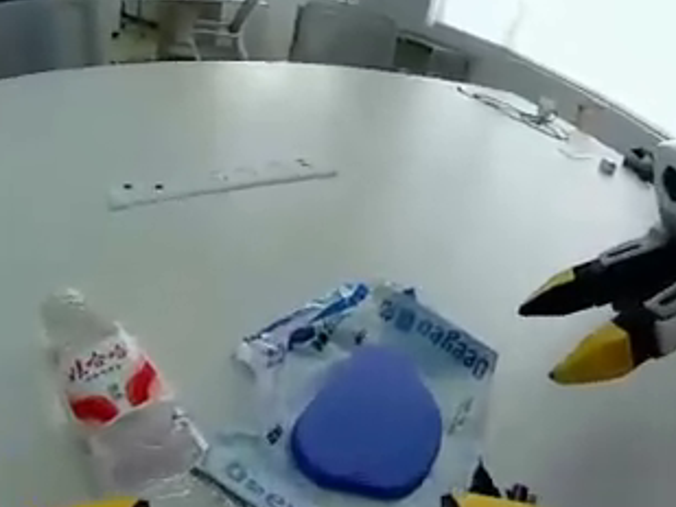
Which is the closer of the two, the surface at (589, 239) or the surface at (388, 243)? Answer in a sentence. In the comparison between the surface at (589, 239) and the surface at (388, 243), the closer to the camera is the surface at (388, 243).
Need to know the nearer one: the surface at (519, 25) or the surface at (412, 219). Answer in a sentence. Of the surface at (519, 25) and the surface at (412, 219), the shallower in depth is the surface at (412, 219).
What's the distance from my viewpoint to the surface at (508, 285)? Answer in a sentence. Looking through the camera, the surface at (508, 285) is about 0.469 meters away.
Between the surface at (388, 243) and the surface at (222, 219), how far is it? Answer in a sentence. Between the surface at (222, 219) and the surface at (388, 243), the distance is 0.168 meters.
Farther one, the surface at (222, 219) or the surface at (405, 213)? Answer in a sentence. Between the surface at (222, 219) and the surface at (405, 213), the one lying at greater depth is the surface at (405, 213).
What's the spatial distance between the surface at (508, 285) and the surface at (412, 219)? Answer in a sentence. In the real scene, the surface at (508, 285) and the surface at (412, 219) are separated by 0.135 meters, point to point.
